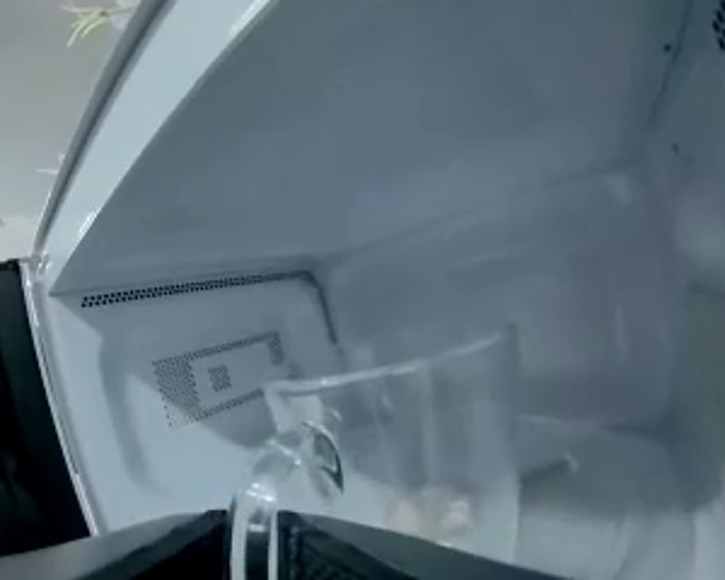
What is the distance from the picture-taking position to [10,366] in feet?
0.467

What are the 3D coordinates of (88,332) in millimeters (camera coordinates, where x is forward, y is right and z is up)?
(180, -165, -24)

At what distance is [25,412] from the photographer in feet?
0.476

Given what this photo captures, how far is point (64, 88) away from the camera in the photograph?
1938 mm

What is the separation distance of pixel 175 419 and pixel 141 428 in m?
0.027

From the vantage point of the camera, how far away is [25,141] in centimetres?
171.7

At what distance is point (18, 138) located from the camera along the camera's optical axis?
1676 mm

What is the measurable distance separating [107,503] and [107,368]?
89 mm

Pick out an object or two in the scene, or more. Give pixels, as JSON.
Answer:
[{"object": "microwave", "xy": [648, 73]}, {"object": "cup", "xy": [431, 426]}]

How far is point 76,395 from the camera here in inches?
6.51

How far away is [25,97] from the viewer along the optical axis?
1.705m

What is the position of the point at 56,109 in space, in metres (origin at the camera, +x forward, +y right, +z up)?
(1.899, -2.069, 1.386)

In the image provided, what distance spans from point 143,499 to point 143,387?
0.253 feet

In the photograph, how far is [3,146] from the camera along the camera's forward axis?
5.221 feet
